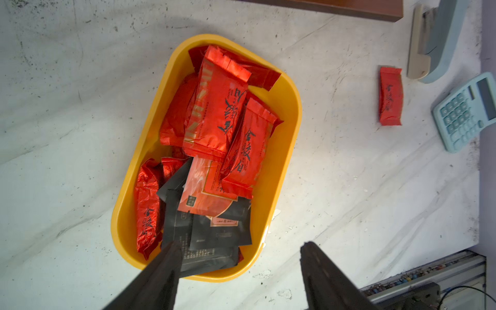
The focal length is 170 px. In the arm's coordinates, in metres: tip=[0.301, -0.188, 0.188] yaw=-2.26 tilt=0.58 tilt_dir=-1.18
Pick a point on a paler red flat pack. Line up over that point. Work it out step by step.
Paler red flat pack: pixel (204, 187)
Spot straight below the gripper: (216, 204)
Offset right in the image ≈ -0.013 m
Offset up in the image ≈ 0.019 m
Image right, in the arm's axes = (cos(yaw), sin(yaw)) = (cos(-2.26), sin(-2.26)) = (-0.636, -0.772)
Image up, in the arm's axes = (-sin(yaw), cos(yaw)) = (0.772, -0.636)
Move = offset right × image right + offset up × image up = -0.013 × (-0.636, -0.772) + 0.019 × (0.772, -0.636) = (0.023, -0.002) m
Target = tip + move = (0.301, -0.188) + (0.023, -0.002) = (0.324, -0.190) m
Length of the move = √(0.023² + (-0.002)²) = 0.023 m
Lined up before the move (within 0.02 m)? 0.023 ≥ 0.02, so no
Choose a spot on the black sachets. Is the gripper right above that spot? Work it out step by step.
Black sachets: pixel (215, 235)
Spot straight below the gripper: (216, 204)
Offset right in the image ≈ -0.001 m
Offset up in the image ≈ -0.033 m
Image right, in the arm's axes = (cos(yaw), sin(yaw)) = (cos(-2.26), sin(-2.26)) = (-0.636, -0.772)
Image up, in the arm's axes = (-sin(yaw), cos(yaw)) = (0.772, -0.636)
Move = offset right × image right + offset up × image up = -0.001 × (-0.636, -0.772) + (-0.033) × (0.772, -0.636) = (-0.025, 0.022) m
Target = tip + move = (0.301, -0.188) + (-0.025, 0.022) = (0.276, -0.166) m
Length of the move = √((-0.025)² + 0.022²) = 0.033 m
Lined up (within 0.02 m)? 0.033 ≥ 0.02, so no
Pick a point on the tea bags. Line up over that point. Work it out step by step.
Tea bags: pixel (222, 113)
Spot straight below the gripper: (216, 204)
Offset right in the image ≈ 0.004 m
Offset up in the image ≈ 0.094 m
Image right, in the arm's axes = (cos(yaw), sin(yaw)) = (cos(-2.26), sin(-2.26)) = (-0.636, -0.772)
Image up, in the arm's axes = (-sin(yaw), cos(yaw)) = (0.772, -0.636)
Move = offset right × image right + offset up × image up = 0.004 × (-0.636, -0.772) + 0.094 × (0.772, -0.636) = (0.070, -0.063) m
Target = tip + move = (0.301, -0.188) + (0.070, -0.063) = (0.371, -0.251) m
Length of the move = √(0.070² + (-0.063)²) = 0.094 m
Lined up before the move (within 0.02 m)? 0.094 ≥ 0.02, so no
